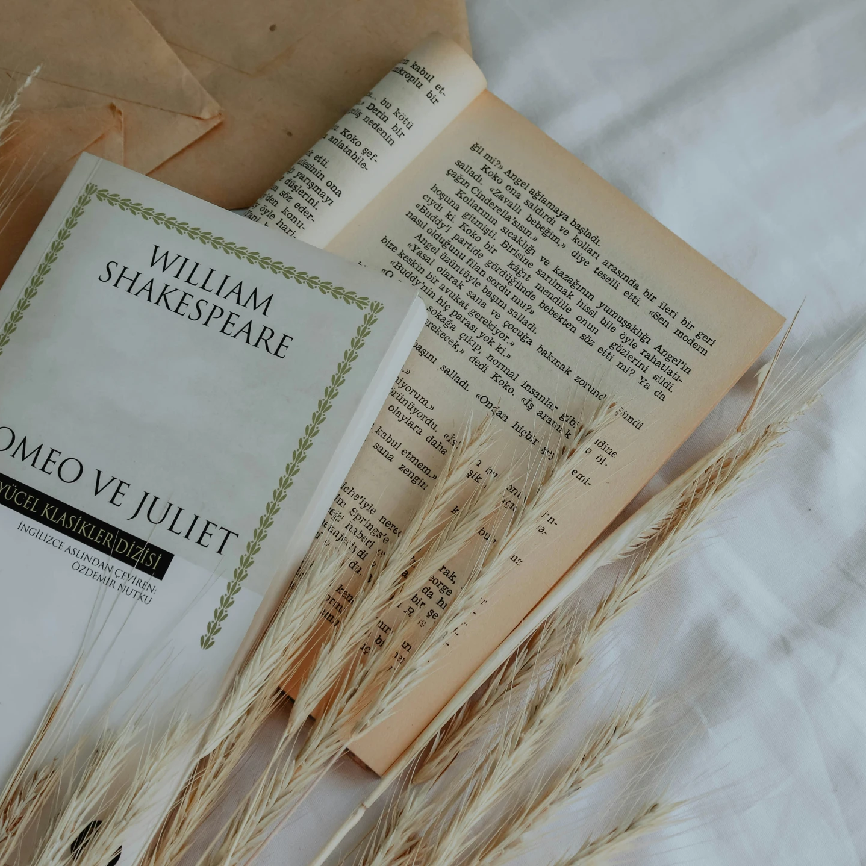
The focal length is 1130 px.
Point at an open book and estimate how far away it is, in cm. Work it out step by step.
Position in the image: (509, 321)
Endpoints: (460, 50), (547, 587)
Apparent span = sqrt((547 - 460)^2 + (587 - 50)^2) = 544 px
True span: about 19.3 cm
Distance from the camera = focal length * true span / apparent span = 1130 * 19.3 / 544 = 40.1 cm
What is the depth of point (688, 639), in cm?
39.9
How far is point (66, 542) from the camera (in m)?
0.345
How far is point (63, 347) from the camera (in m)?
0.358
